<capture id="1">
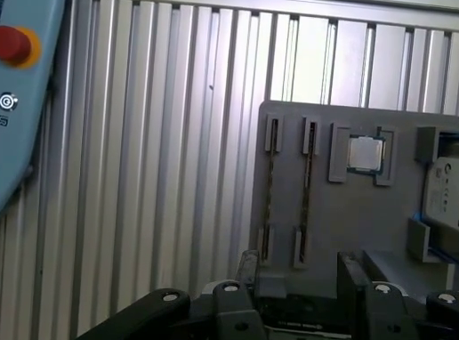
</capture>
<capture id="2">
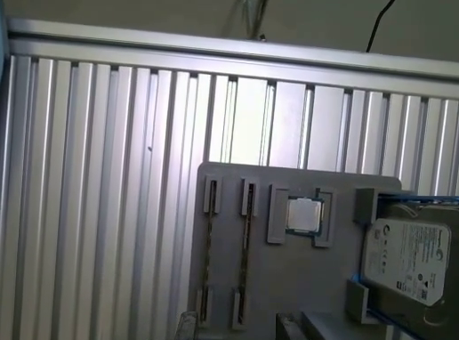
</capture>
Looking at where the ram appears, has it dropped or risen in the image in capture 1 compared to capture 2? Risen
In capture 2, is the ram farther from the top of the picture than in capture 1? Yes
